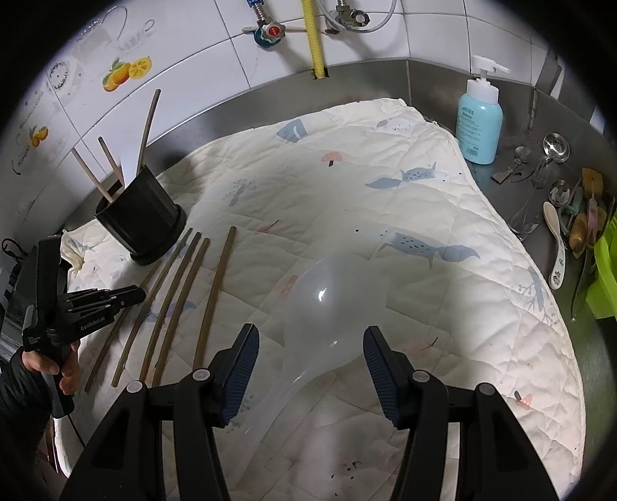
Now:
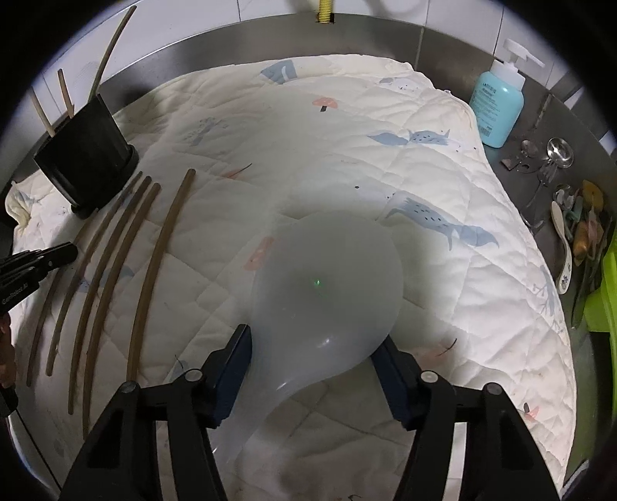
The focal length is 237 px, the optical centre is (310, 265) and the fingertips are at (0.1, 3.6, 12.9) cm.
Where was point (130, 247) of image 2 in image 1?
[190, 287]
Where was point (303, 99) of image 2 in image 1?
[314, 156]
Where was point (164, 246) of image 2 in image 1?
[218, 286]
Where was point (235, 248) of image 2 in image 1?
[271, 284]
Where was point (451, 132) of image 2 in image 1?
[438, 164]
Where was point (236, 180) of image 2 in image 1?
[269, 234]
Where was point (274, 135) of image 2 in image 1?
[294, 192]
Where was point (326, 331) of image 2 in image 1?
[334, 334]
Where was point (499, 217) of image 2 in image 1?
[482, 232]
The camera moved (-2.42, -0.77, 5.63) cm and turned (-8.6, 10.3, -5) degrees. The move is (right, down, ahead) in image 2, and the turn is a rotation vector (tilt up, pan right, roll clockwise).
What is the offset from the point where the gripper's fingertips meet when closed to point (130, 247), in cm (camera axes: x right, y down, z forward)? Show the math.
In image 1: (190, 287)
Lens distortion: too large to triangulate
Depth ≈ 15.1 cm
Right of the camera ≈ -14.6 cm
Down from the camera ≈ -1.5 cm
From the fingertips = (right, down, depth) - fingertips = (-14.6, -1.5, 15.1) - (0.1, 3.6, 12.9) = (-14.7, -5.1, 2.2) cm
Between the fingers? no
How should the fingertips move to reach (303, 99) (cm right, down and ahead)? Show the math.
In image 1: (314, 156)
Lens distortion: too large to triangulate
Depth ≈ 22.8 cm
Right of the camera ≈ -0.8 cm
Down from the camera ≈ -19.5 cm
From the fingertips = (right, down, depth) - fingertips = (-0.8, -19.5, 22.8) - (0.1, 3.6, 12.9) = (-0.9, -23.1, 9.9) cm
Between the fingers? no
